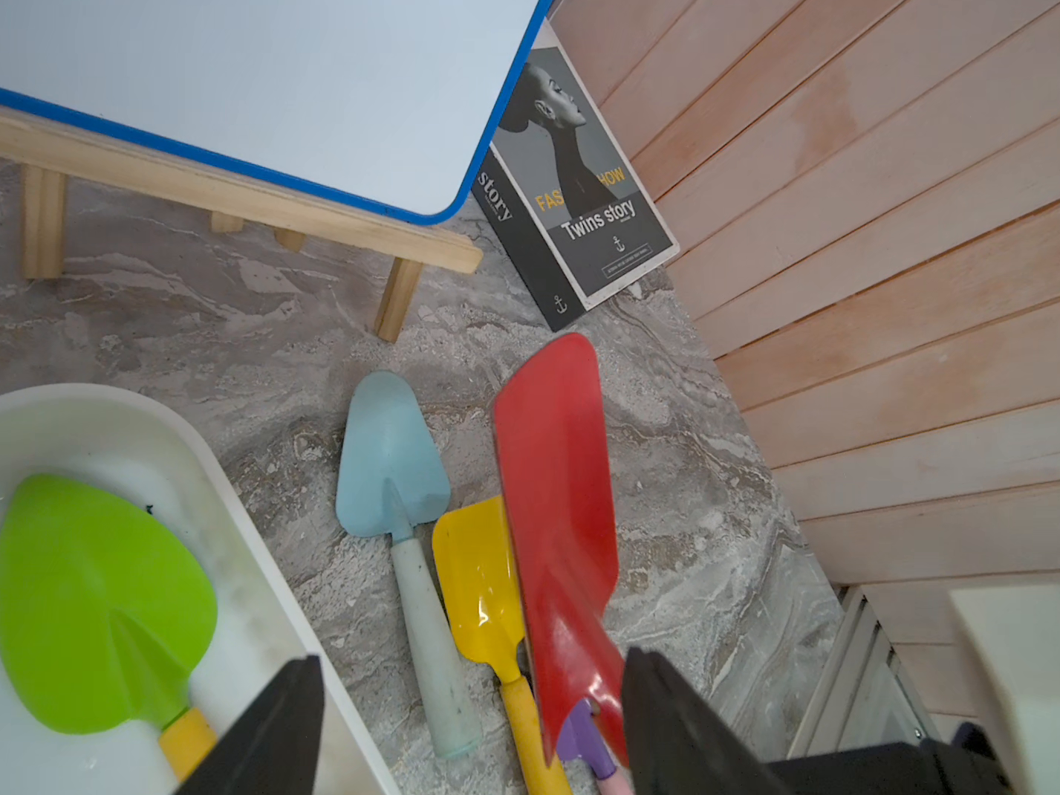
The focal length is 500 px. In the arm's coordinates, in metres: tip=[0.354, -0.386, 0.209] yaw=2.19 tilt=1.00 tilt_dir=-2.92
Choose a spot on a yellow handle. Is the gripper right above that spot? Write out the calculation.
Yellow handle: pixel (186, 740)
Going straight down, the gripper lands at: (278, 649)
Error right in the picture ≈ -0.032 m
Error up in the picture ≈ -0.031 m
Picture right, in the arm's axes = (cos(yaw), sin(yaw)) = (cos(2.19), sin(2.19)) = (-0.580, 0.814)
Picture up, in the arm's axes = (-sin(yaw), cos(yaw)) = (-0.814, -0.580)
Move = error right * picture right + error up * picture up = -0.032 * (-0.580, 0.814) + (-0.031) * (-0.814, -0.580) = (0.044, -0.008) m
Target = tip + move = (0.354, -0.386) + (0.044, -0.008) = (0.398, -0.394) m
Length of the move = sqrt(0.044^2 + (-0.008)^2) = 0.045 m
Lined up (within 0.02 m)? 0.045 >= 0.02, so no
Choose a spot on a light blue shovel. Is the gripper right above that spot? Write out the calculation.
Light blue shovel: pixel (394, 492)
Going straight down, the gripper lands at: (278, 649)
Error right in the picture ≈ 0.057 m
Error up in the picture ≈ 0.078 m
Picture right, in the arm's axes = (cos(yaw), sin(yaw)) = (cos(2.19), sin(2.19)) = (-0.580, 0.814)
Picture up, in the arm's axes = (-sin(yaw), cos(yaw)) = (-0.814, -0.580)
Move = error right * picture right + error up * picture up = 0.057 * (-0.580, 0.814) + 0.078 * (-0.814, -0.580) = (-0.097, 0.001) m
Target = tip + move = (0.354, -0.386) + (-0.097, 0.001) = (0.257, -0.385) m
Length of the move = sqrt((-0.097)^2 + 0.001^2) = 0.097 m
Lined up (within 0.02 m)? 0.097 >= 0.02, so no
